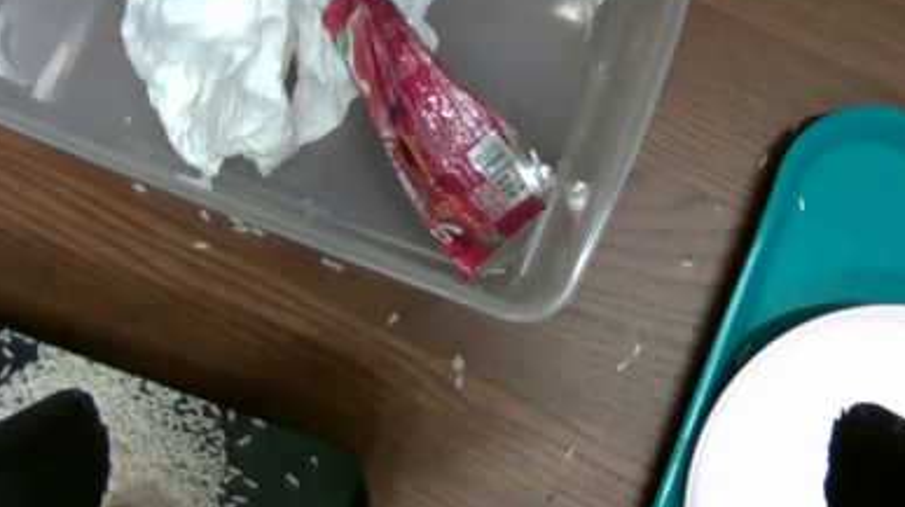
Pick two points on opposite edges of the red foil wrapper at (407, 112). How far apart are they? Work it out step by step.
True size ≈ 12.9 cm
Opposite edges: (322, 18), (515, 232)
Apparent size = √((515 - 322)² + (232 - 18)²) = 288 px
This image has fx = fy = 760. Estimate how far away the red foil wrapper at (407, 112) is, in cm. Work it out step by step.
Depth = focal length × true size / apparent size = 760 × 12.9 / 288 = 34.0 cm
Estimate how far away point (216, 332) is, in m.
0.352
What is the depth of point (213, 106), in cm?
34.4
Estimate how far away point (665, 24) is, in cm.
27.3
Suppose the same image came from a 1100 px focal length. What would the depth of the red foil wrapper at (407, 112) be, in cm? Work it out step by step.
Depth = focal length × true size / apparent size = 1100 × 12.9 / 288 = 49.3 cm
